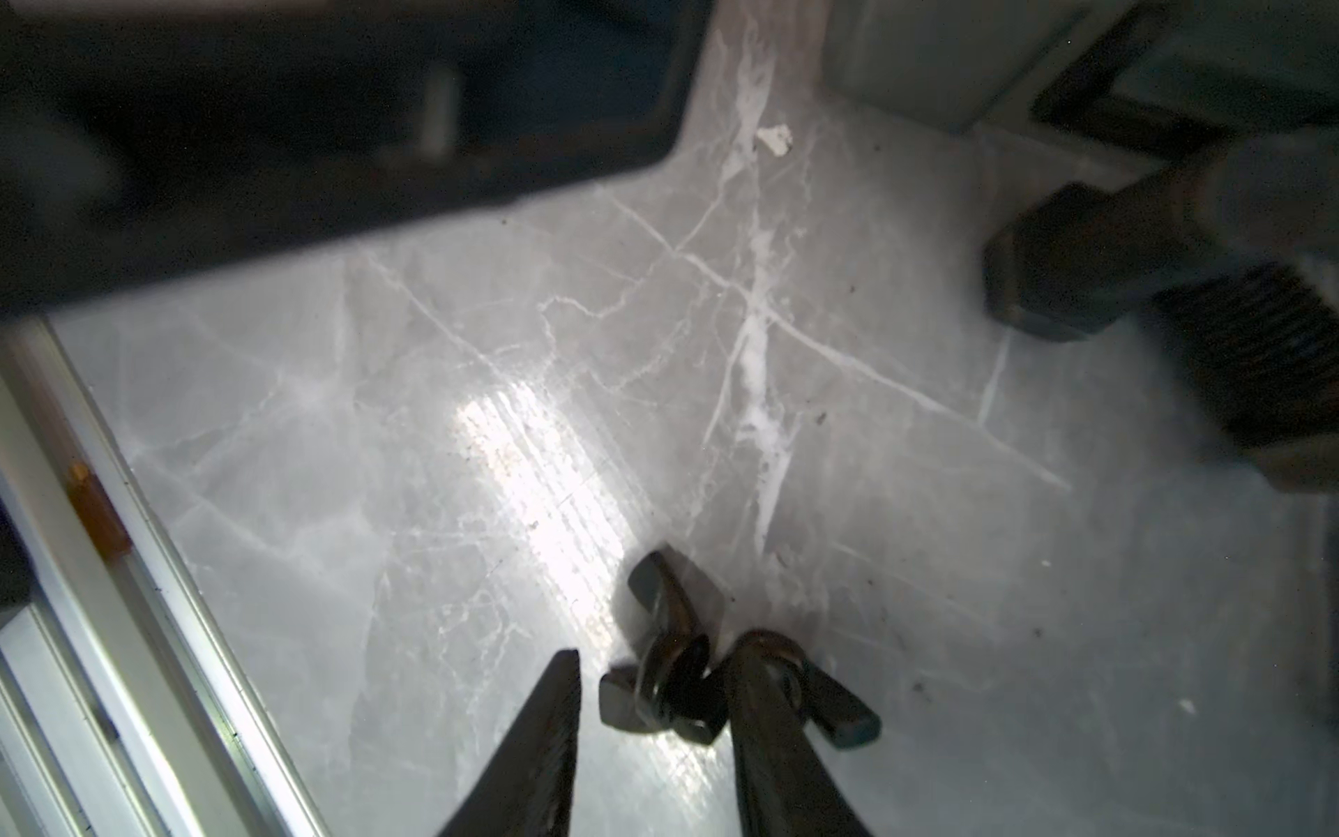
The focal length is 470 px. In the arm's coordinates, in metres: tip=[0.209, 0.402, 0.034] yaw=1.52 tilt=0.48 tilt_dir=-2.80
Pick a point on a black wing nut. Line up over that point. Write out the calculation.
Black wing nut: at (663, 684)
Where the gripper would land: (654, 662)
Error right in the picture: about 0.002 m
Error up in the picture: about -0.004 m
Picture right, in the arm's axes = (cos(yaw), sin(yaw)) = (cos(1.52), sin(1.52)) = (0.051, 0.999)
Picture up, in the arm's axes = (-sin(yaw), cos(yaw)) = (-0.999, 0.051)
Move = error right * picture right + error up * picture up = 0.002 * (0.051, 0.999) + (-0.004) * (-0.999, 0.051) = (0.004, 0.002) m
Goal = tip + move = (0.209, 0.402) + (0.004, 0.002) = (0.213, 0.404) m
Distance to move = sqrt(0.004^2 + 0.002^2) = 0.004 m
Lined up before the move (within 0.02 m)? 0.004 < 0.02, so yes
